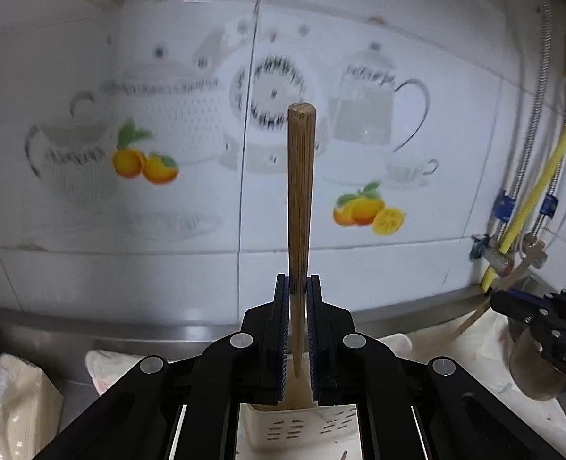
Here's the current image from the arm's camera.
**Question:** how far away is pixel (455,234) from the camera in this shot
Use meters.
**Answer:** 0.381 meters

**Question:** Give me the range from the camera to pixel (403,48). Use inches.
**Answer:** 9.3 inches

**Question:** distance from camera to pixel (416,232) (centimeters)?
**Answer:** 35.7 centimeters

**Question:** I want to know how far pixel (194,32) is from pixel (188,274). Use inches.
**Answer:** 9.6 inches

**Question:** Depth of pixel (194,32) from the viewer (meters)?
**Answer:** 0.195 meters

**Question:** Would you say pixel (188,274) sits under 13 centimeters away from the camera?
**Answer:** no

